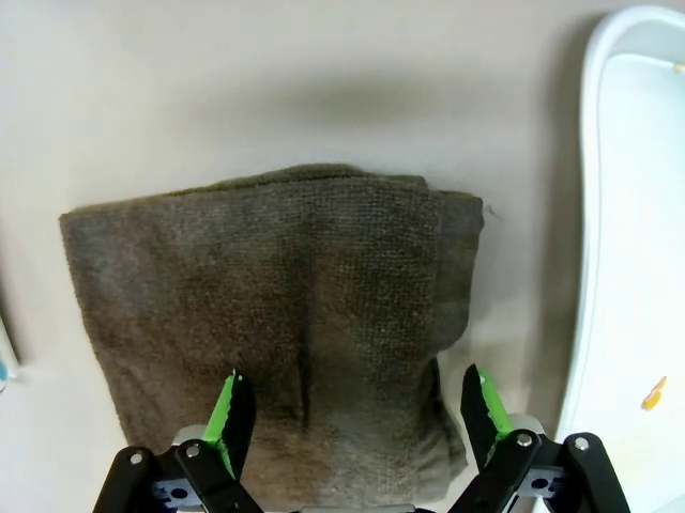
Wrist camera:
What distance separates the folded brown cloth near (278, 298) from the camera, in metres? A rough figure will do. Reply in plain English.
0.14 m or so.
What distance separates the surface at (554, 117) from the camera, in metres? A rough figure will do. Reply in plain English.
0.13 m or so.
What distance separates the surface at (145, 244) from the camera, in metres? A rough figure will do. Reply in plain English.
0.14 m or so.
What distance separates the surface at (275, 360) from the camera, in metres? A rough figure will do. Reply in plain English.
0.15 m or so.
What distance separates the surface at (621, 27) from the camera, in metres? A rough figure will do. Reply in plain English.
0.09 m or so.
What distance separates the surface at (478, 290) from the camera, in metres? A rough figure will do. Reply in plain English.
0.15 m or so.
dist the folded brown cloth near (278, 298) to the surface at (275, 360), in metres? A rough figure will do. Reply in plain English.
Estimated: 0.03 m.
If you stretched a string from the surface at (621, 27) straight to the surface at (478, 290), how long would it be, in metres? A rough figure will do. Reply in plain English.
My estimate is 0.12 m.
